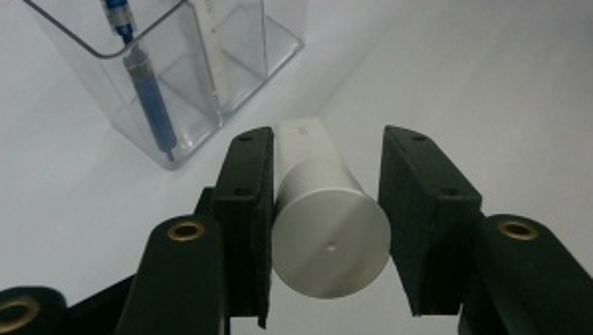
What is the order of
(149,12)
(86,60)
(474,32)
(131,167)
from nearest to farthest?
(86,60) < (149,12) < (131,167) < (474,32)

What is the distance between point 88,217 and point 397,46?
0.222 m

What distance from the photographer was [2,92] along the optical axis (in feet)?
0.908

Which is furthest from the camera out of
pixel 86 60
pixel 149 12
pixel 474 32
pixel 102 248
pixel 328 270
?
pixel 474 32

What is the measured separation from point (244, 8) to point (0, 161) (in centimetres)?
17.4

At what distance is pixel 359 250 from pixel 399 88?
0.680ft

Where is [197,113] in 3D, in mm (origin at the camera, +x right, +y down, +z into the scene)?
(-53, -29, 233)

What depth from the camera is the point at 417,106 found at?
27.4 cm

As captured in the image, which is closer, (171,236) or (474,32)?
(171,236)

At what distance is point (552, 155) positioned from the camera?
0.851ft

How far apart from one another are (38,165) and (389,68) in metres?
0.226

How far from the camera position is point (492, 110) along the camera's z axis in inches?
10.76

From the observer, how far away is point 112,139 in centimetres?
26.3

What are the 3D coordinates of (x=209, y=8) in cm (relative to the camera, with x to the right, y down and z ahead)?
(-3.8, -6.8, 18.8)

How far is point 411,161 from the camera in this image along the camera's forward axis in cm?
8.5

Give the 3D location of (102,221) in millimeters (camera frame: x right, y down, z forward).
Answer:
(-109, 30, 240)

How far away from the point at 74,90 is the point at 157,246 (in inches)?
9.70

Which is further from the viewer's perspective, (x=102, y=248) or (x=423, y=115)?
(x=423, y=115)

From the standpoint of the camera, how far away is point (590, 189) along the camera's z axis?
0.250m

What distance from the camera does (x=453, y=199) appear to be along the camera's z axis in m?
0.073

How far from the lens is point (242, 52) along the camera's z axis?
232 mm

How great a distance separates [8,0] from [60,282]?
21.3cm

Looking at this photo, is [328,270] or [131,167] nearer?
[328,270]
